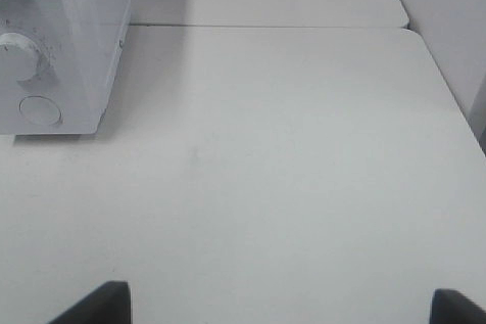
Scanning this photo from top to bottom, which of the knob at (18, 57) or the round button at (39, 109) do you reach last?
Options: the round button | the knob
the round button

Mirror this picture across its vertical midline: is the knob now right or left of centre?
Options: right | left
right

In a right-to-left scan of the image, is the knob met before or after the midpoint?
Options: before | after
after

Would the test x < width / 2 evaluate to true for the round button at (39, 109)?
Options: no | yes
yes

